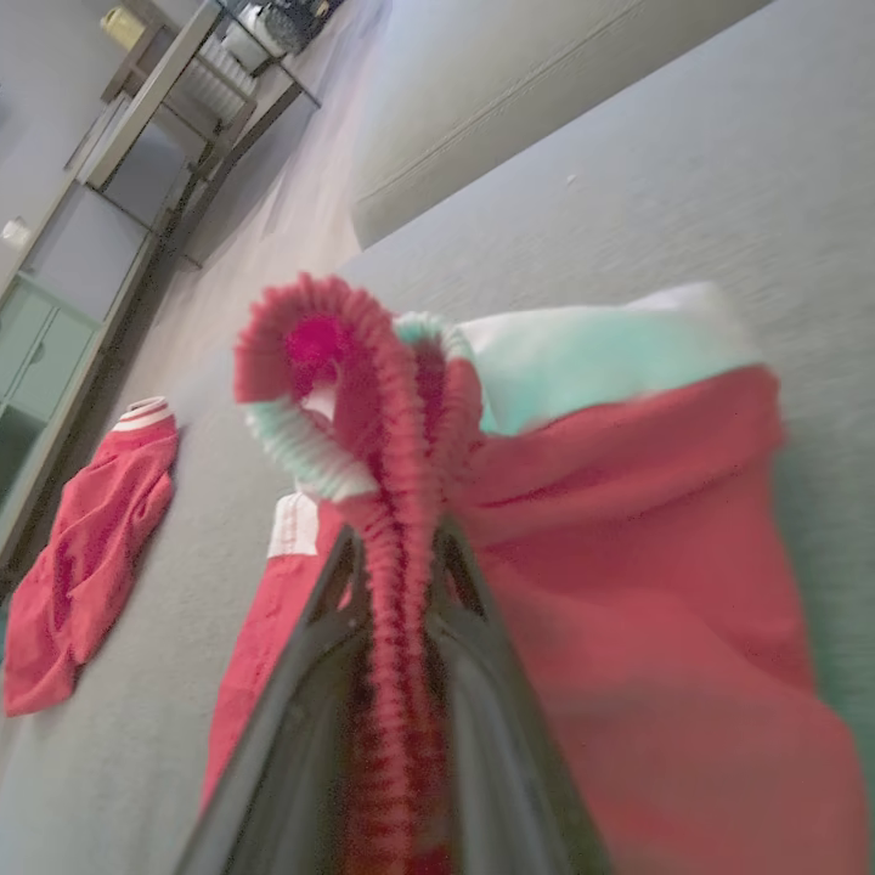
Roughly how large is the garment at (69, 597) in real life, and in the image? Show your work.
Actual size ≈ 26.3 cm
Opposite edges: (14, 715), (163, 399)
Apparent size = sqrt((163 - 14)^2 + (715 - 399)^2) = 349 px
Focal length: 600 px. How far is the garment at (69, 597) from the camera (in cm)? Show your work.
Depth = focal length * actual size / apparent size = 600 * 26.3 / 349 = 45.2 cm
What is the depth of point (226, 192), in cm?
248.3
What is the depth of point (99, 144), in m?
2.246
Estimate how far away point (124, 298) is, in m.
2.348
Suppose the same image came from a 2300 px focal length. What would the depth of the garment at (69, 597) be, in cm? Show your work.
Depth = focal length * actual size / apparent size = 2300 * 26.3 / 349 = 173.3 cm
